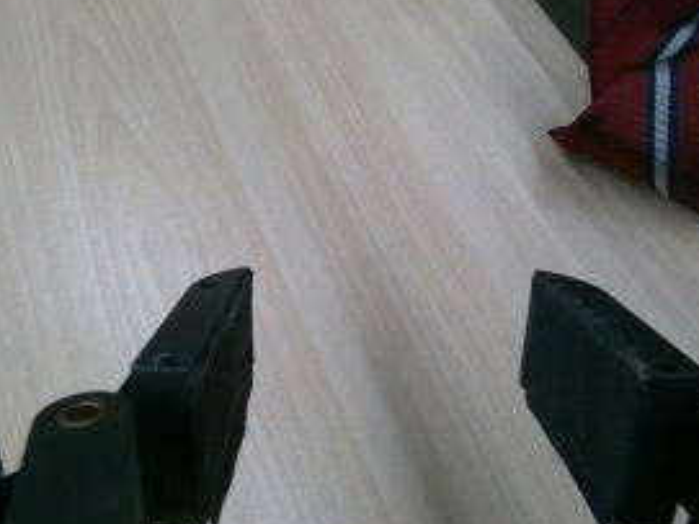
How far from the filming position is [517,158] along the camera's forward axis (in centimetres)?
18.4

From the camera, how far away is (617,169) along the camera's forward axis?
0.556 feet

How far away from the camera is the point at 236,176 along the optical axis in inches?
7.63

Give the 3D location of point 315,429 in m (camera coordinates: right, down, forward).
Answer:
(-0.010, 0.050, 0.165)

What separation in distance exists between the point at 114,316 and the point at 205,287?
10.4 centimetres

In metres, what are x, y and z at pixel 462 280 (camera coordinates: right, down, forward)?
(0.035, 0.006, 0.174)

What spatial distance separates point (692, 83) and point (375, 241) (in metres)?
0.097

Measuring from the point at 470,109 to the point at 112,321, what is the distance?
0.456ft

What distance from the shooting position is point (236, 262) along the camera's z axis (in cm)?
18.4

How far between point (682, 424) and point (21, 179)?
0.217m

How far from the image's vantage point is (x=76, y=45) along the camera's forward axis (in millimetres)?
221

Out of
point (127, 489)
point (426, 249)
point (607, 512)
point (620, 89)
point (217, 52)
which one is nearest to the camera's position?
point (127, 489)

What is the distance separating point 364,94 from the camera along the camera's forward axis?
0.649 feet

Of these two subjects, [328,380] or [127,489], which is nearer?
[127,489]

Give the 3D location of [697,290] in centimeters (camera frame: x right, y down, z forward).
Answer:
(10.2, 0.8, 16.6)

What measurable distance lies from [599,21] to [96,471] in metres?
0.160

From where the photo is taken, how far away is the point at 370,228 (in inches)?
7.18

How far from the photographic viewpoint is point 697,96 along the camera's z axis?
0.494 ft

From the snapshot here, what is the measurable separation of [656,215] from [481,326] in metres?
0.064

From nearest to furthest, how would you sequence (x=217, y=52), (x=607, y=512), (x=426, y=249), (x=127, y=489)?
(x=127, y=489)
(x=607, y=512)
(x=426, y=249)
(x=217, y=52)

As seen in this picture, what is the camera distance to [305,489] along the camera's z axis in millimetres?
160

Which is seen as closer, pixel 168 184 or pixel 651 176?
pixel 651 176

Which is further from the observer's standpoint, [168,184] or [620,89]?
[168,184]
